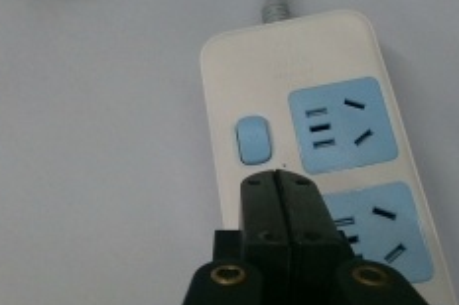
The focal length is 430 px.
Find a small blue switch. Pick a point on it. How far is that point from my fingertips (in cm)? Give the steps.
Where the fingertips would meet: pixel (263, 197), depth ~ 11.2 cm
Small blue switch: pixel (253, 138), depth ~ 15.7 cm
Forward = object depth - fingertip depth = 15.7 - 11.2 = 4.5 cm
Right of the fingertips ~ 0.0 cm
Down from the fingertips ~ -1.9 cm
Distance = sqrt(forward**2 + right**2 + down**2) = sqrt(4.5**2 + 0.0**2 + (-1.9)**2) = 4.9 cm
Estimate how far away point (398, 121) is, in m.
0.154
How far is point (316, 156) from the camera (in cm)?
15.3
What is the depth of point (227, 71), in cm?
16.9
